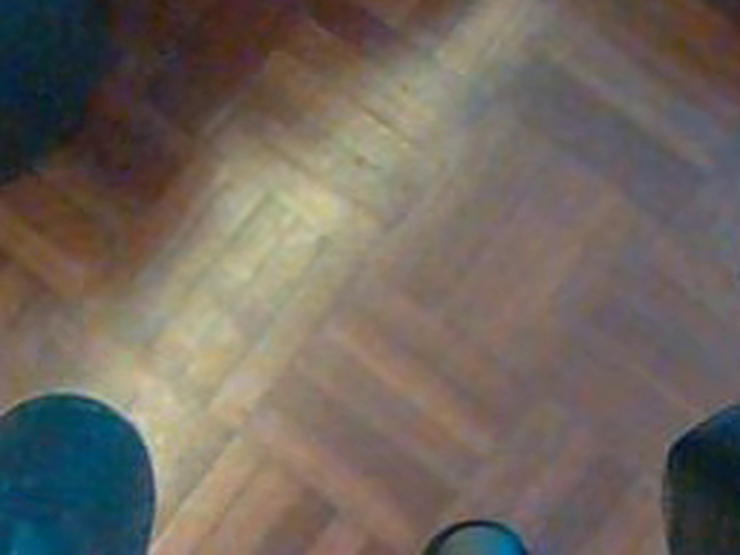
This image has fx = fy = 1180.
As seen in the photo, which lies farther from the camera: point <105, 358> or point <116, 441>? point <105, 358>
How far is it from point <139, 145> over to point <606, 10>, in inches? Number only. 11.3
How much is the distance from point <312, 421> to point <620, 1>, in inches? Number only. 12.1
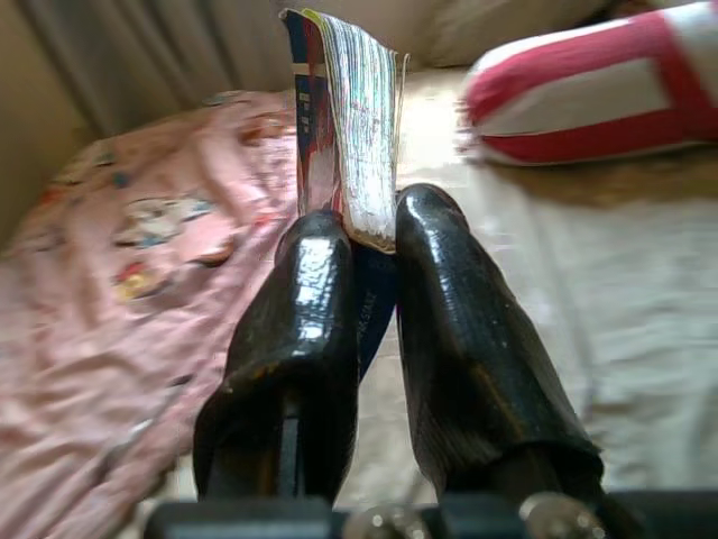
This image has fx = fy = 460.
How far is it from point <113, 355> over to point <75, 475>, in inches? Number only. 5.5
How much is the distance from point <546, 216> to point <683, 25>, in inches? Number only. 12.4
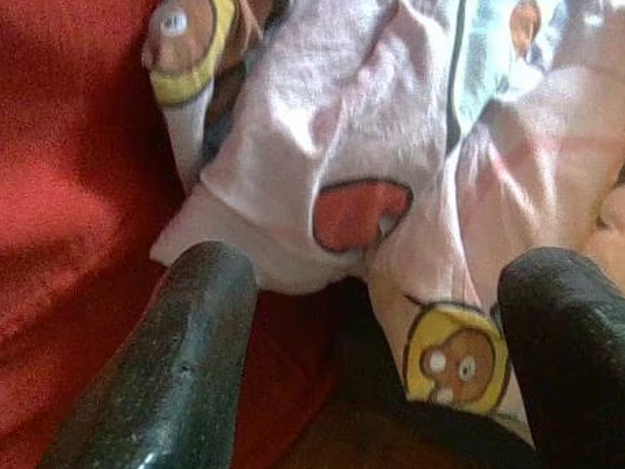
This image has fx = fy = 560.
How far is it from point <464, 389> over to point <294, 116>, in inches? Number only. 7.0
How much is the distance from point <52, 119> to point <21, 177>, in inches? Number only. 1.0
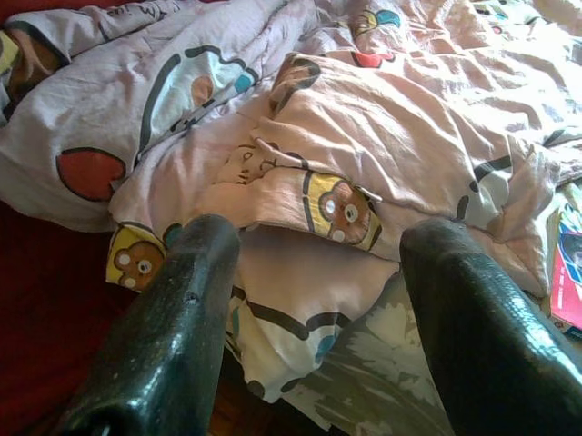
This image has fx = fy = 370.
How far is it from point <377, 133> over to point <130, 27>, in inches? Number only. 11.7
How much is the distance from point <432, 373> to point <528, 123>, in inches? Number only. 18.1
